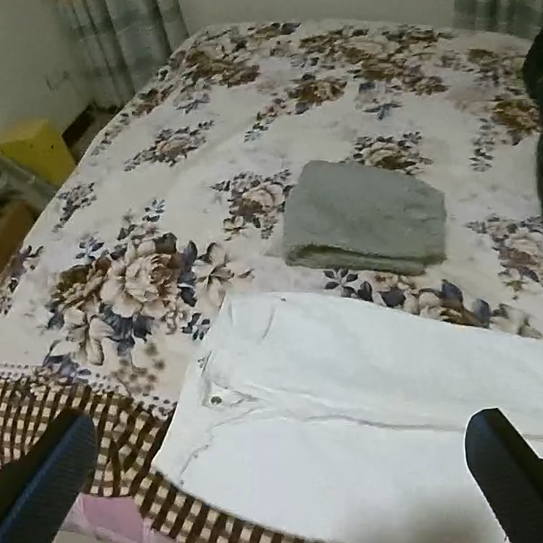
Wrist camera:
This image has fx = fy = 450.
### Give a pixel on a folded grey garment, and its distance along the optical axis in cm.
365,216, 78.9 cm

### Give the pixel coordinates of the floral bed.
244,133

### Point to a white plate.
can't see any white plate

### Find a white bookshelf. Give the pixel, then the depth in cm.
not found

